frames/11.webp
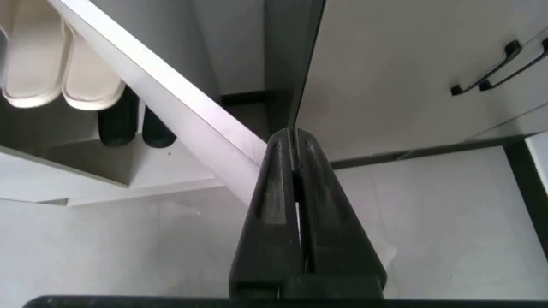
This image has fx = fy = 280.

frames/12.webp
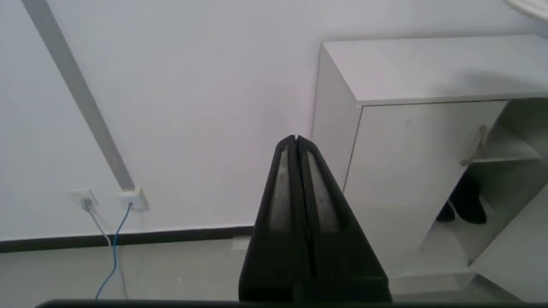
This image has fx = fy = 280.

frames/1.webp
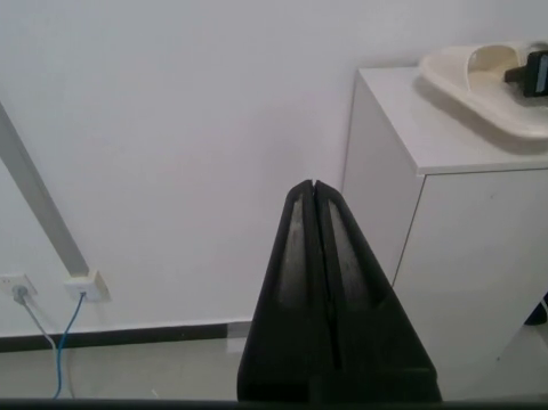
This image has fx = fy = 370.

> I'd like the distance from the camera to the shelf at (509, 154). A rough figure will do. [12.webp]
0.63 meters.
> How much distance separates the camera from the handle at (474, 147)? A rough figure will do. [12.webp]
0.48 meters.
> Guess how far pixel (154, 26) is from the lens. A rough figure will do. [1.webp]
0.50 meters.
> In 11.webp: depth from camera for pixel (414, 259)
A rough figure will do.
0.96 meters.
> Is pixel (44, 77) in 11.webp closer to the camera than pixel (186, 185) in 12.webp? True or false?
True.
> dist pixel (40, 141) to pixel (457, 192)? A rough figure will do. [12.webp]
1.12 meters.
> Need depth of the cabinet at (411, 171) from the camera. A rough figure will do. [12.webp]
0.51 meters.
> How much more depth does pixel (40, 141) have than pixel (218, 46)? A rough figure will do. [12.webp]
0.12 meters.
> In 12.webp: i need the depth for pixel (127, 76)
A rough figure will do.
0.62 meters.
